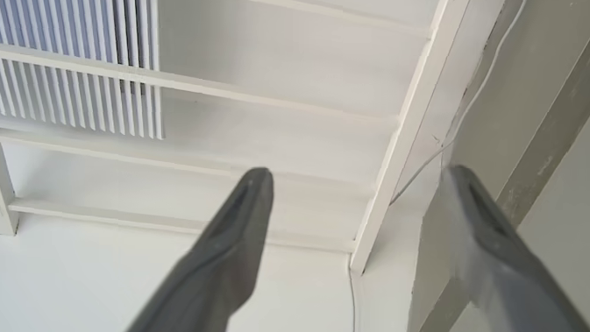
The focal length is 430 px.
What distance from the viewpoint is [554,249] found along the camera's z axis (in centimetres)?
69.6

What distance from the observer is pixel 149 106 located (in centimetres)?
96.6

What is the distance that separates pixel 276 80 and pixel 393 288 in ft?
2.05

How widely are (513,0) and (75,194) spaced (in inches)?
42.25

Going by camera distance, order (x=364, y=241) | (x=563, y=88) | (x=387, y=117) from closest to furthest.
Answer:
1. (x=563, y=88)
2. (x=387, y=117)
3. (x=364, y=241)

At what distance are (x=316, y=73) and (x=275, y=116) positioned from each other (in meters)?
0.16

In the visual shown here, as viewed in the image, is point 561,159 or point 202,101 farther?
point 202,101

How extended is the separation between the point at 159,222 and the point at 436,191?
0.71 m

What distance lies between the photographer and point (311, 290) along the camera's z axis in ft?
3.65

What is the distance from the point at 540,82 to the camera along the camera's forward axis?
68.2 cm

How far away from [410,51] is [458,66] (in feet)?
0.40

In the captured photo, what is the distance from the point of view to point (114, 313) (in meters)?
1.08

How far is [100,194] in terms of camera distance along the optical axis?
1.08 metres

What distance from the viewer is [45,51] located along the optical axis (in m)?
0.87

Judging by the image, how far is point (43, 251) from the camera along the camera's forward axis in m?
1.10

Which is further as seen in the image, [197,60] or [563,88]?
[197,60]

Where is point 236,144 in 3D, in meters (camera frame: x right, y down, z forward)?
(-0.149, -0.055, 1.140)

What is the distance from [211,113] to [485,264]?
1079mm

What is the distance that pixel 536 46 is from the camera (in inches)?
27.67

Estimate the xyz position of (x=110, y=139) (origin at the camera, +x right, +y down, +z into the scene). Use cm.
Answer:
(-43.3, -6.3, 106.6)

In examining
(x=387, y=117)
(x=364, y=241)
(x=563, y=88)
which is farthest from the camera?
(x=364, y=241)

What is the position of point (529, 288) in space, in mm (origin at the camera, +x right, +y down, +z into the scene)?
(41, 21, 71)

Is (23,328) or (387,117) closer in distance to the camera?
(387,117)
